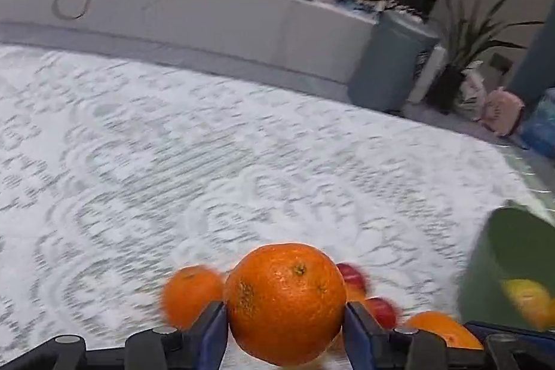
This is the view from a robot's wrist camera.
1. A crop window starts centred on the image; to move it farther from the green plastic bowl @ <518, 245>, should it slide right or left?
Left.
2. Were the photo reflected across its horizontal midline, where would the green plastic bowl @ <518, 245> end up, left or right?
Right.
